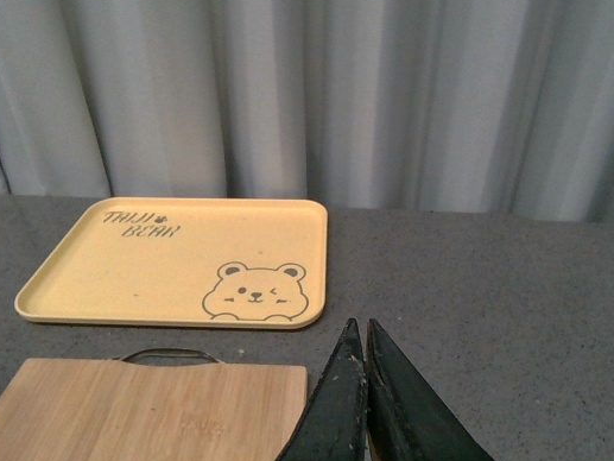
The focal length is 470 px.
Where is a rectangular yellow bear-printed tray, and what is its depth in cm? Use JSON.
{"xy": [182, 261], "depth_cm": 54.0}
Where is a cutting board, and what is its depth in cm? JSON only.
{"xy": [78, 430], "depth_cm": 34.4}
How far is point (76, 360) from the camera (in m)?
0.399
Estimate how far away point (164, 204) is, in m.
0.642
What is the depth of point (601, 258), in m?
0.554
